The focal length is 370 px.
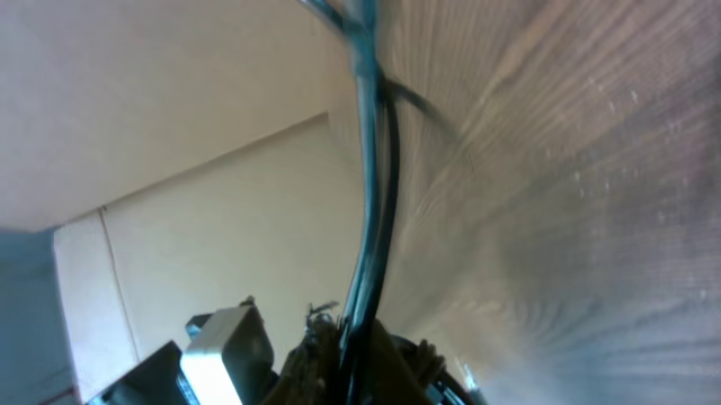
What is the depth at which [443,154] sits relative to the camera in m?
0.38

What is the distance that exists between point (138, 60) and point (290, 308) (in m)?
0.62

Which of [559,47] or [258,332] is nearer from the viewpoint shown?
[559,47]

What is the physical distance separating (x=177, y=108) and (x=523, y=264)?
0.66 meters

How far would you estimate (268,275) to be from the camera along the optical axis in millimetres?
927

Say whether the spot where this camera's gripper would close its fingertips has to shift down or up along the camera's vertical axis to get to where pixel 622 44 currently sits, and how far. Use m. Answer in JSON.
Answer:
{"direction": "up", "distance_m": 0.102}

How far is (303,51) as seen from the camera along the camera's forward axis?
2.276 ft

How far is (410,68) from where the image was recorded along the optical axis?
0.36 metres

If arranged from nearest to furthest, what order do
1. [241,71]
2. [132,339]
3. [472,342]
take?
1. [472,342]
2. [241,71]
3. [132,339]

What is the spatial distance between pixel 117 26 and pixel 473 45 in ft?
1.63

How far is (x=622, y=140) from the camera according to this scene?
0.17 meters

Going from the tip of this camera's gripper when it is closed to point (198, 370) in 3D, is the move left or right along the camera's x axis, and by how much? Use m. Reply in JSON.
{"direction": "left", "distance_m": 0.080}

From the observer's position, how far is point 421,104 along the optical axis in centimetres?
37.2

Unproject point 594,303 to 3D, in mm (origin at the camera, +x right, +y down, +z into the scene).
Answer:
(167, 72, 255)

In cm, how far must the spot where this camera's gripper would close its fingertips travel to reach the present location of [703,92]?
15.5

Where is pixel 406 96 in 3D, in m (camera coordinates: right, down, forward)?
(0.054, -0.115, 0.401)

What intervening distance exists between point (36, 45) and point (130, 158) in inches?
13.05

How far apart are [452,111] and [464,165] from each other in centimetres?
5.4

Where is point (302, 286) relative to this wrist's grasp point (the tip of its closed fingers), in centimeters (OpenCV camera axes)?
(-13.7, 18.0, 82.1)

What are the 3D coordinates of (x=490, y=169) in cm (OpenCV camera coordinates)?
(11.1, -2.6, 30.4)

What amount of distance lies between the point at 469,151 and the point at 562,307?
15.1 centimetres

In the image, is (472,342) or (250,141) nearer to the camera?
(472,342)

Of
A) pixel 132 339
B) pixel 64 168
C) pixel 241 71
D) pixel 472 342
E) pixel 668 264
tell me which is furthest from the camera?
pixel 132 339

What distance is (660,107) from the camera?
151mm

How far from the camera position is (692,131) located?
0.474 ft

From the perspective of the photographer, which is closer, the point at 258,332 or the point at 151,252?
the point at 258,332

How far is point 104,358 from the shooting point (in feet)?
2.95
